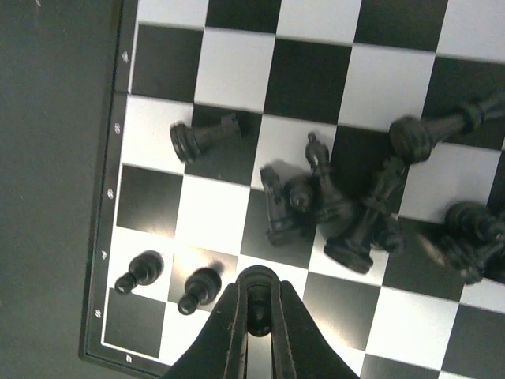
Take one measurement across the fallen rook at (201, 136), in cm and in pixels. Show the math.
Physical size: about 2.8 cm
Edges: (173, 146), (238, 124)
Size in the image = sqrt((238 - 173)^2 + (146 - 124)^2) = 69 px
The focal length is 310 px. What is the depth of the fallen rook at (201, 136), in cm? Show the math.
Depth = focal length * physical size / size in the image = 310 * 2.8 / 69 = 12.6 cm
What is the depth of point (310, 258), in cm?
13.5
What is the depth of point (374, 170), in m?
0.127
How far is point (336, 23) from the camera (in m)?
0.123
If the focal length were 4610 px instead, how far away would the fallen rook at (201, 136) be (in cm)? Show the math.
Depth = focal length * physical size / size in the image = 4610 * 2.8 / 69 = 187.1 cm
